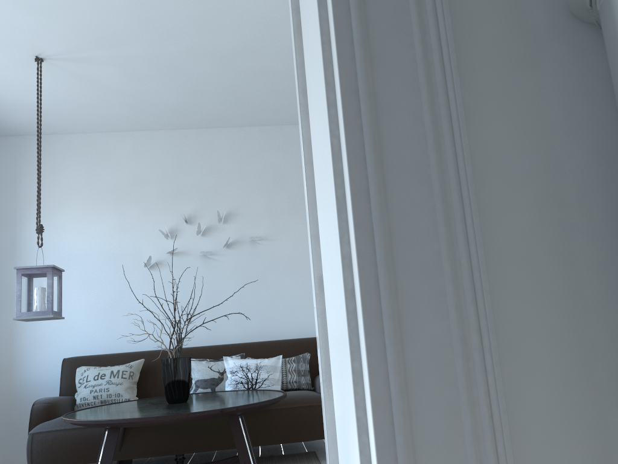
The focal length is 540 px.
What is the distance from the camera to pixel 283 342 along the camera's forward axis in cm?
442

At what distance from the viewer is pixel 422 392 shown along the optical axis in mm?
685

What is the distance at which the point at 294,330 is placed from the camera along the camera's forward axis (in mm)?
4669

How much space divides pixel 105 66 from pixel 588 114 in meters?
3.62

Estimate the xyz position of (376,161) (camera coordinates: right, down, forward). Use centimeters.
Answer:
(9, -11, 73)

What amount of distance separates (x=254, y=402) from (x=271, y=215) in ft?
7.26

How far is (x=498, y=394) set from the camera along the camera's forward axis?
687 millimetres

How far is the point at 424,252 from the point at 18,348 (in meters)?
4.60

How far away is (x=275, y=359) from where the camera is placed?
412cm

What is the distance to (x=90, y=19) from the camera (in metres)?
3.23

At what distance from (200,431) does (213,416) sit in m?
0.90

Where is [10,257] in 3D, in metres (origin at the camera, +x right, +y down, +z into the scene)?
(-2.55, 0.14, 4.57)

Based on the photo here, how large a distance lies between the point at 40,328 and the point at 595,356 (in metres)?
4.61

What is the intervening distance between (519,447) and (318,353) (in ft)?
1.26

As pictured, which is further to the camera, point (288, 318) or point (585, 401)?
point (288, 318)

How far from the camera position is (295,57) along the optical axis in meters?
1.10

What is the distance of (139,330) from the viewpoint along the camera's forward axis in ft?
14.9

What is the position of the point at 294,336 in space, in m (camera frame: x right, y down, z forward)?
(-0.12, 0.83, 4.66)

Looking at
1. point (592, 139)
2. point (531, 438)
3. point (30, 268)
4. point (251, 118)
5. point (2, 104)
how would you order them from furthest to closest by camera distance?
point (251, 118), point (2, 104), point (30, 268), point (592, 139), point (531, 438)

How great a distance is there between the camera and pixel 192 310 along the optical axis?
4626mm

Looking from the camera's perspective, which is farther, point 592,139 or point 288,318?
point 288,318

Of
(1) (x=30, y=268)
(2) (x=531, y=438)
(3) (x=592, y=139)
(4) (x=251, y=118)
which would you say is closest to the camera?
(2) (x=531, y=438)

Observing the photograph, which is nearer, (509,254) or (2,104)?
(509,254)
